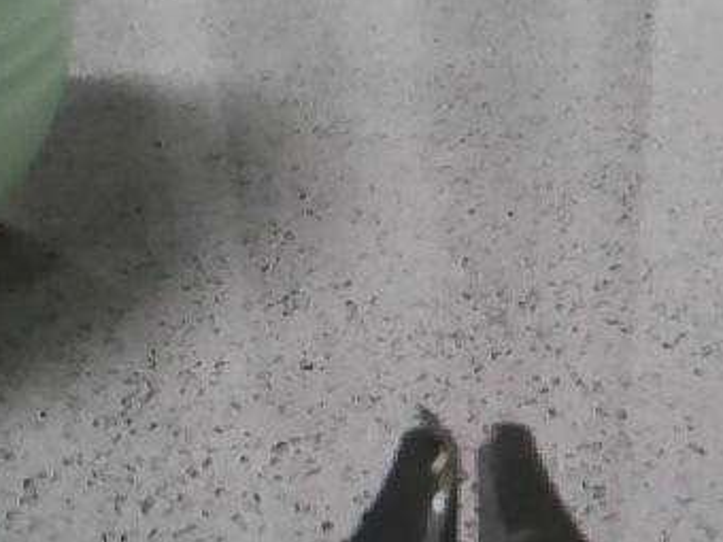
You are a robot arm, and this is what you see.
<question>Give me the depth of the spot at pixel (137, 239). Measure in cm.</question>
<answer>29.8</answer>
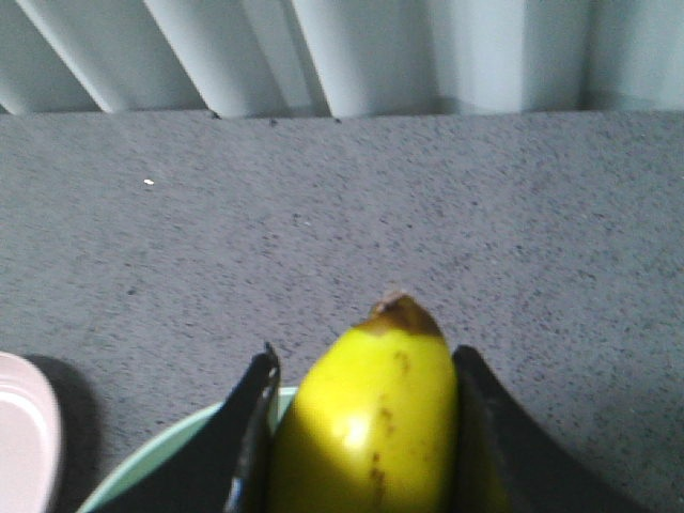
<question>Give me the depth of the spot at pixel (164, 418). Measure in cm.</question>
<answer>32.6</answer>
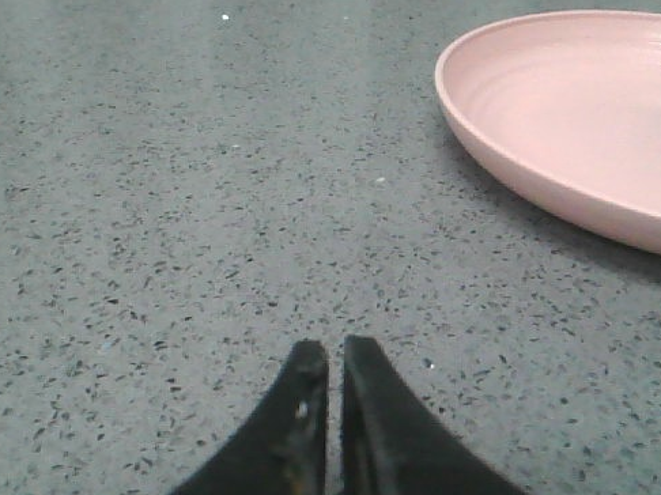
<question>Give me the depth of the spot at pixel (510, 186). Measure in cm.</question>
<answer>24.1</answer>
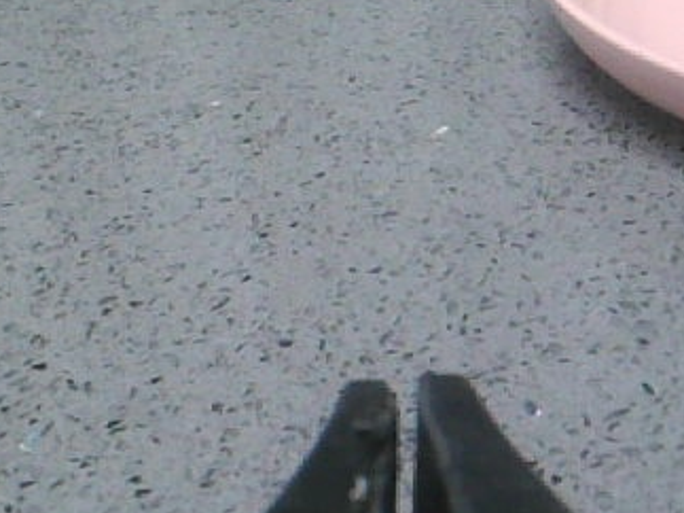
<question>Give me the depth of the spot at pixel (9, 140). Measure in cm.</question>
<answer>27.3</answer>
